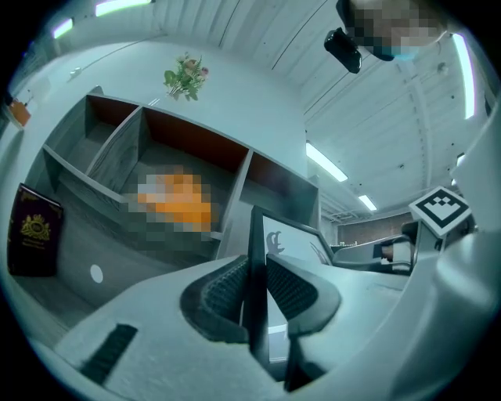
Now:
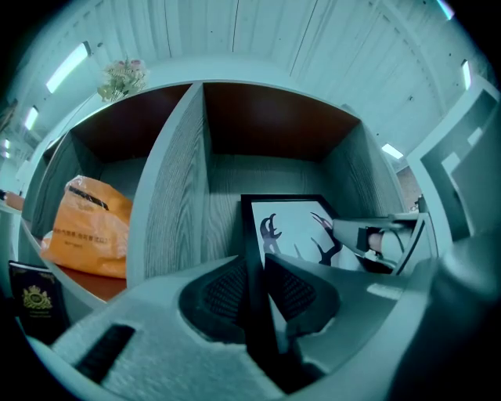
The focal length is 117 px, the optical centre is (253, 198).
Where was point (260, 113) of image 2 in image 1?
[270, 171]
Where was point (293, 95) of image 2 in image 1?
[287, 171]
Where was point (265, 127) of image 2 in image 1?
[269, 176]
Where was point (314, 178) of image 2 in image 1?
[283, 207]
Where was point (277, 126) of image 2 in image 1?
[275, 178]
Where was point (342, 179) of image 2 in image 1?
[297, 213]
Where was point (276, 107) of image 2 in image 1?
[278, 172]
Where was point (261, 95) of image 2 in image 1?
[274, 166]
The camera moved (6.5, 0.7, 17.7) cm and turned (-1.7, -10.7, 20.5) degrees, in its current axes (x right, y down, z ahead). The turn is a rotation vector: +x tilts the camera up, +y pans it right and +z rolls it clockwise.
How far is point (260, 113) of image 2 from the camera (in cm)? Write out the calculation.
Same point in image 1: (270, 171)
Lens distortion: too large to triangulate
Depth by eye ≈ 14.4 cm
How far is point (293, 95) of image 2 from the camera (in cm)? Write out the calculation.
Same point in image 1: (287, 171)
Lens distortion: too large to triangulate
Depth by eye ≈ 11.6 cm
